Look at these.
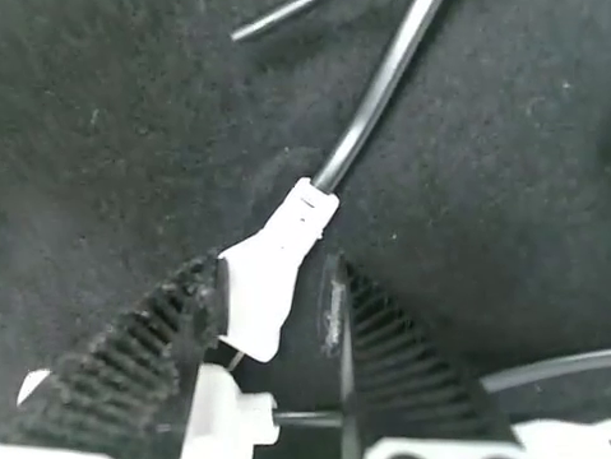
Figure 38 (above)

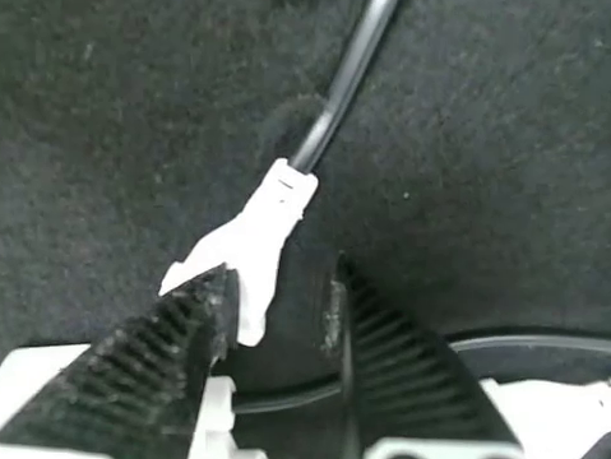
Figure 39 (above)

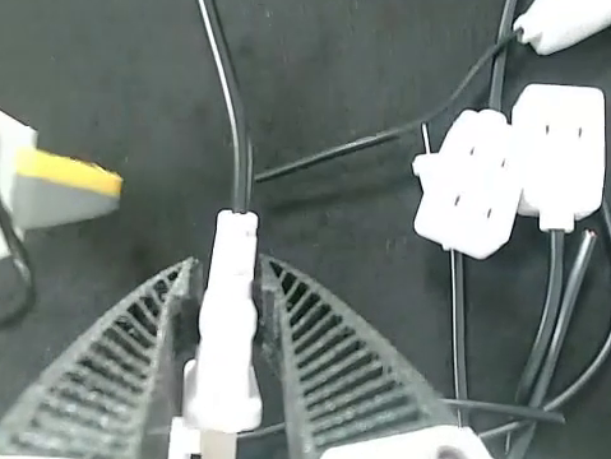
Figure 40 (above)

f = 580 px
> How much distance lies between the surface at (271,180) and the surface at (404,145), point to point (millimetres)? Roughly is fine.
60 mm
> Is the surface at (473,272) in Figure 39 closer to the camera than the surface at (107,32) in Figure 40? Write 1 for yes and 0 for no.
1
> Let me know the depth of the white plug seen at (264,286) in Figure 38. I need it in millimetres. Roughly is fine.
120 mm
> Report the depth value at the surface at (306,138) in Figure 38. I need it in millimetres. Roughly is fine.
113 mm
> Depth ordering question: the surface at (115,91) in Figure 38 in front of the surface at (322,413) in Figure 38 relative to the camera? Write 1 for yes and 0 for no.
1
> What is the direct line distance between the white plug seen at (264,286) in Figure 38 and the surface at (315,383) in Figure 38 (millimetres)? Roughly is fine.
33 mm
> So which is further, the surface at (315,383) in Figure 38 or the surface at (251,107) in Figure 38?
The surface at (315,383) in Figure 38
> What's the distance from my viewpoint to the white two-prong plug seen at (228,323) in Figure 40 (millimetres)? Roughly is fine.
119 mm
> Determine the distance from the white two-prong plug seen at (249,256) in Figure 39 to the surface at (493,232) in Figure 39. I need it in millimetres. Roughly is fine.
51 mm
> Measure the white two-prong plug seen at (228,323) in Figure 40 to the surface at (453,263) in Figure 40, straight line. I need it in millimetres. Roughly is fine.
137 mm
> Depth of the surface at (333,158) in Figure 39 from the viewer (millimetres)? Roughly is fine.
113 mm
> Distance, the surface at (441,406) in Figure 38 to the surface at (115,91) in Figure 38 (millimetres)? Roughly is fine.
80 mm
